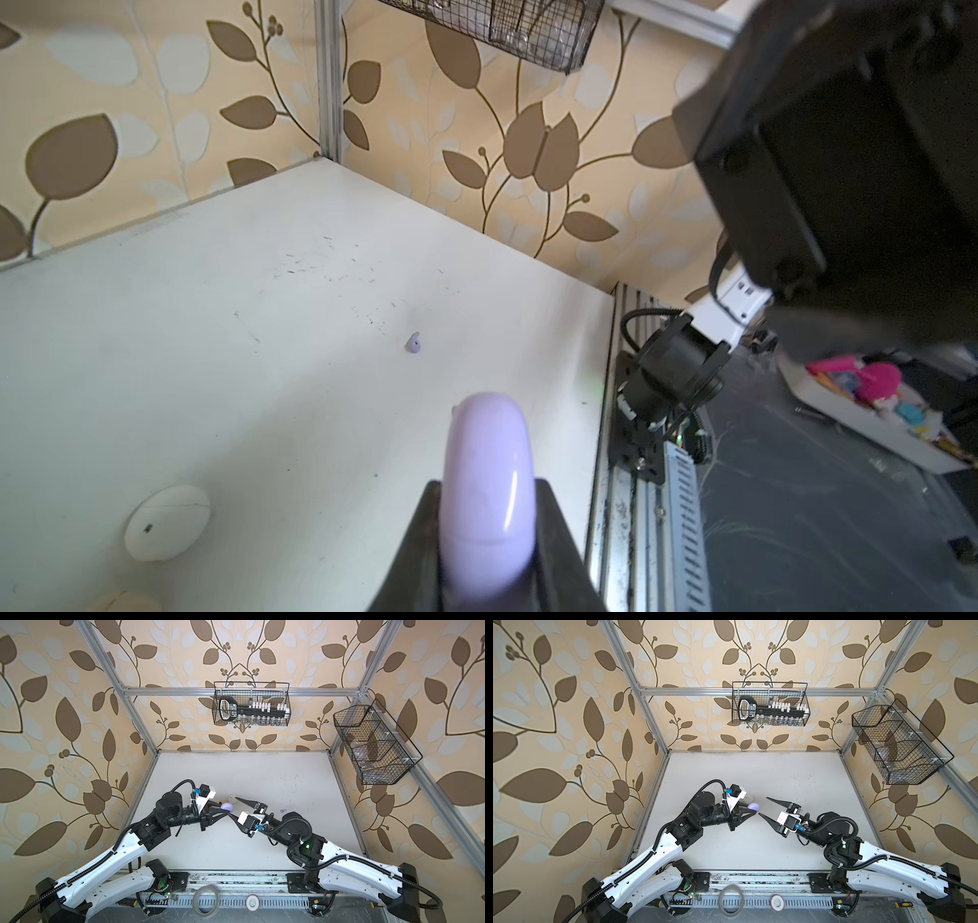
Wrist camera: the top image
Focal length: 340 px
Am I right that pixel (x=490, y=356) is closer to the camera than the closed white case @ (x=167, y=522), or not? True or false?
Answer:
false
How far does pixel (x=153, y=350) lie from the point of view of this shot?
Answer:
Estimated at 0.371 meters.
For this image, determine the depth of pixel (x=323, y=306).
Answer:
Estimated at 0.474 meters.
Tell me the distance from the viewpoint to pixel (x=359, y=579).
Answer:
It's 0.283 meters away.
Tell me if pixel (x=259, y=467) is beyond 0.5 meters from the camera. True or false?
Answer:
false
I'm wondering how far the closed white case @ (x=167, y=522) is from pixel (x=323, y=306).
Answer:
Approximately 0.264 meters.
